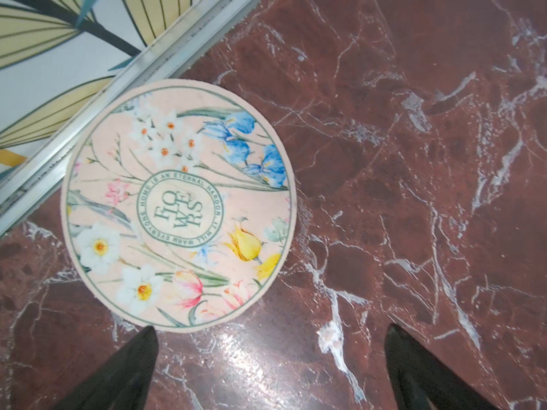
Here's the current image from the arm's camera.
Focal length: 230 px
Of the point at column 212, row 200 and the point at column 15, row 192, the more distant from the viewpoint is the point at column 15, row 192.
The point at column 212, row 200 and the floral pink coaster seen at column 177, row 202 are 26 millimetres apart.
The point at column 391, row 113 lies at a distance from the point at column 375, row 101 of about 15 millimetres.
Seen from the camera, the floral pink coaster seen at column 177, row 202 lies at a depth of 174 millimetres.
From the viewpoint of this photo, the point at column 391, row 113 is 184 millimetres away.
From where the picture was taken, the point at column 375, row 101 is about 183 millimetres away.
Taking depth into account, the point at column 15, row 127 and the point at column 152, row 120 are 120 millimetres apart.
